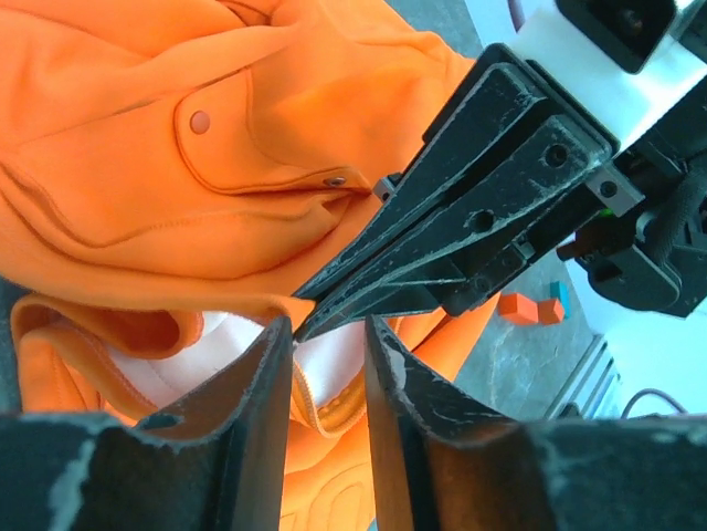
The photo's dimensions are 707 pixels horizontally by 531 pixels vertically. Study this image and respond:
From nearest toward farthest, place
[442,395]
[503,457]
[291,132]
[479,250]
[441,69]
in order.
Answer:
[503,457] → [442,395] → [479,250] → [291,132] → [441,69]

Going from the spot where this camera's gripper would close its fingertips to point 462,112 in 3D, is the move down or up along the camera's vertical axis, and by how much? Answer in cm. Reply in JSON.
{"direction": "up", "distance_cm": 7.6}

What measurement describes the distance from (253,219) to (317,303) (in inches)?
2.81

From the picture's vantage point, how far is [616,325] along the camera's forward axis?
0.798m

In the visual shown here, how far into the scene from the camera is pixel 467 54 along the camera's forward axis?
711mm

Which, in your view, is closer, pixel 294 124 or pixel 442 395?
pixel 442 395

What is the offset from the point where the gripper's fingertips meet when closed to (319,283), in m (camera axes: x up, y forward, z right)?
(0.012, 0.031, -0.005)

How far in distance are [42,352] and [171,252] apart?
0.088m

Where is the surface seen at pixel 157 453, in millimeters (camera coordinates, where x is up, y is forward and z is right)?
(-16, 40, -17)

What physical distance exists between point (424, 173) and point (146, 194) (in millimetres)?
178

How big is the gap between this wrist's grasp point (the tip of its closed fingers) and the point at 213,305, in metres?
0.061

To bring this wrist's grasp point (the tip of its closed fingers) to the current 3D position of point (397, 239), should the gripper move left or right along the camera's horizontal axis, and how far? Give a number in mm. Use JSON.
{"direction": "right", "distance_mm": 25}

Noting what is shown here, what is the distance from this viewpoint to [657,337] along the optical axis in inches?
30.11

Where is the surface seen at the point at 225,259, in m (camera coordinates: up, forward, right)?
(0.003, 0.223, -0.060)

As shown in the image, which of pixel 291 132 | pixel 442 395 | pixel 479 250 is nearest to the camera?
pixel 442 395

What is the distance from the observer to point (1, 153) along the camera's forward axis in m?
0.221

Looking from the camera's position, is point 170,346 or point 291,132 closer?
point 170,346

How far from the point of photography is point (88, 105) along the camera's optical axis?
250 millimetres

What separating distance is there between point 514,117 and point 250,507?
15.2cm

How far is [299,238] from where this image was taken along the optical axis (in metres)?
0.244

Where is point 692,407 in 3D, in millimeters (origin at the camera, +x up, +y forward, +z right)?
(-224, 767, 532)

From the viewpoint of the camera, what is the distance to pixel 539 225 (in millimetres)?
199

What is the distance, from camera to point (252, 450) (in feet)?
0.230

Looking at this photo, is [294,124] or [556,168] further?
[294,124]

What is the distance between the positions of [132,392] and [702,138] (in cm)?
29.2

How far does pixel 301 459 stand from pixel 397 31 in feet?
1.400

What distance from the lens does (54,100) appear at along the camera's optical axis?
23.5 cm
